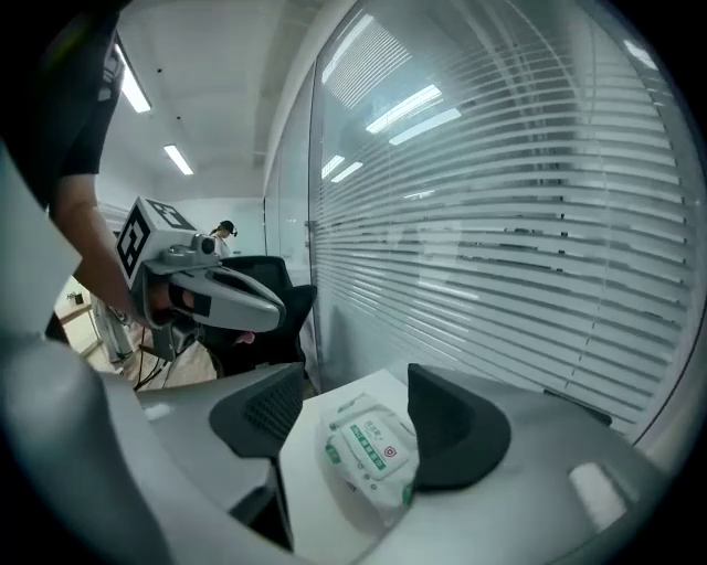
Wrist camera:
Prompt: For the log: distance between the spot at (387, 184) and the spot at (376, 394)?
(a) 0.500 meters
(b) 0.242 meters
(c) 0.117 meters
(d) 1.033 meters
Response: (a) 0.500 meters

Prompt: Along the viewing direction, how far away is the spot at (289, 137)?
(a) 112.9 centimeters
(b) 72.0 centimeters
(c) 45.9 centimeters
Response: (a) 112.9 centimeters

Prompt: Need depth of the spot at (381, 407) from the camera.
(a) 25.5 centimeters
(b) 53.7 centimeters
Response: (a) 25.5 centimeters

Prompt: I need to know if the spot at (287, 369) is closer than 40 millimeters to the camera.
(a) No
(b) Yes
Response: (a) No

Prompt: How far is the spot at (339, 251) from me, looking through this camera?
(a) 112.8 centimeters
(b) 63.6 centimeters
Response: (b) 63.6 centimeters

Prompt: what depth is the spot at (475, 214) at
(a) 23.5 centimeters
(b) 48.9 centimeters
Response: (a) 23.5 centimeters

